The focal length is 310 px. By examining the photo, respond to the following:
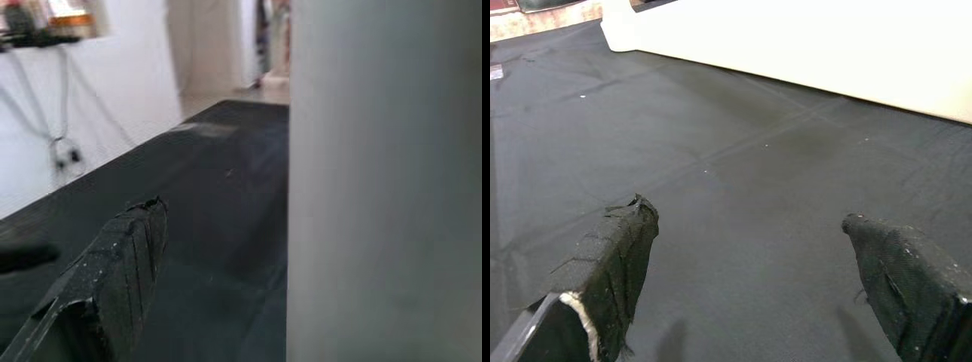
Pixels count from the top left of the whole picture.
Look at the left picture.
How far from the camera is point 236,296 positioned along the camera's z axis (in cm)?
29.1

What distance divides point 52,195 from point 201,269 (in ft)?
0.986

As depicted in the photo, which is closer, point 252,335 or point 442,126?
point 442,126

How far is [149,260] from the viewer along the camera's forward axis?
83 mm

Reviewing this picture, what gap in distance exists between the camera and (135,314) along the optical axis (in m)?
0.073

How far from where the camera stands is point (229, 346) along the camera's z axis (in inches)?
9.73

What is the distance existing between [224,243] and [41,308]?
299 millimetres

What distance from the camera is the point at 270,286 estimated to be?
0.300 meters

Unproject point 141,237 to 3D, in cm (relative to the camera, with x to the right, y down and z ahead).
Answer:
(-2.6, 1.6, 8.0)

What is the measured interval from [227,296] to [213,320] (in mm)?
28

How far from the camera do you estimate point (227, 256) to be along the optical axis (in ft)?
1.110

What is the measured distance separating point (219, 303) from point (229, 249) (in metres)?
0.073

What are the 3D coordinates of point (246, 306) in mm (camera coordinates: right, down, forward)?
(4, 119, 280)

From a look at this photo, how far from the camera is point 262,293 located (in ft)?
0.960

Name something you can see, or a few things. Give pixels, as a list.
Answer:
- leg (384, 181)

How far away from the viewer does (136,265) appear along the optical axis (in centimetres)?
7.6

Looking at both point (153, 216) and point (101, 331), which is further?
point (153, 216)
